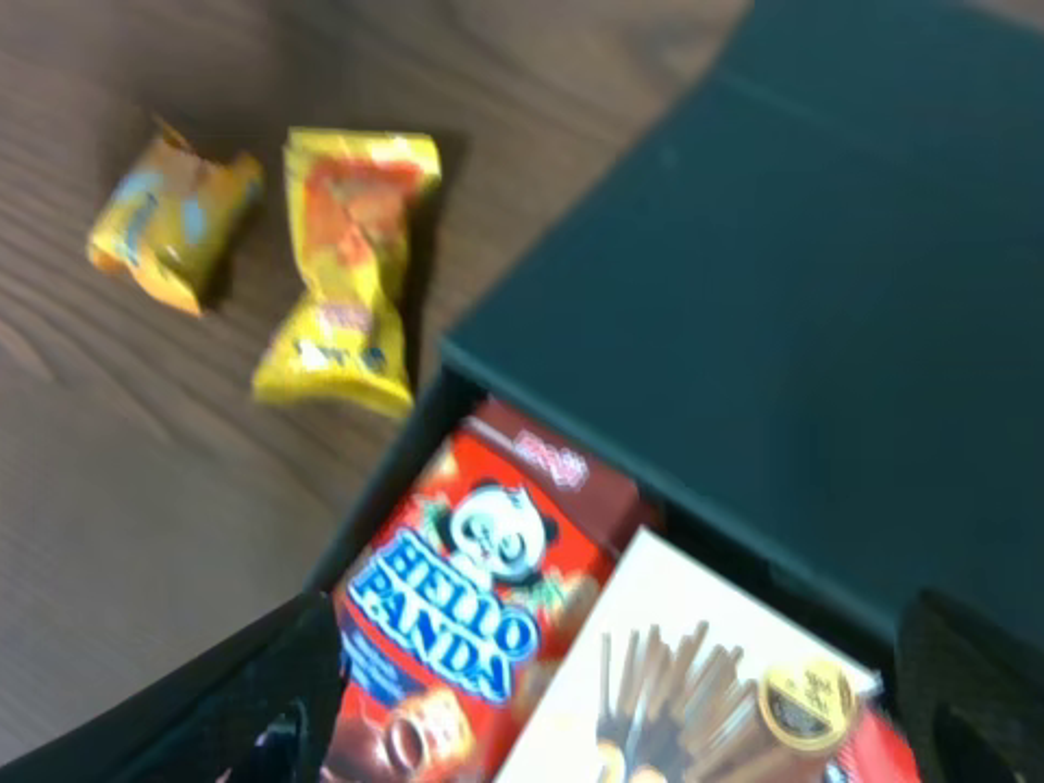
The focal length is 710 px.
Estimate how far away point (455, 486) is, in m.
0.226
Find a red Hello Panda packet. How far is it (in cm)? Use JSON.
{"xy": [468, 590], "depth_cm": 21.3}
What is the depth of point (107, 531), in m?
0.317
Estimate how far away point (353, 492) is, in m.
0.302
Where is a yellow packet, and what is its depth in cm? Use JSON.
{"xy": [183, 196], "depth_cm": 30.8}
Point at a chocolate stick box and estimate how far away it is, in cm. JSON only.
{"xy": [699, 692], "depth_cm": 19.8}
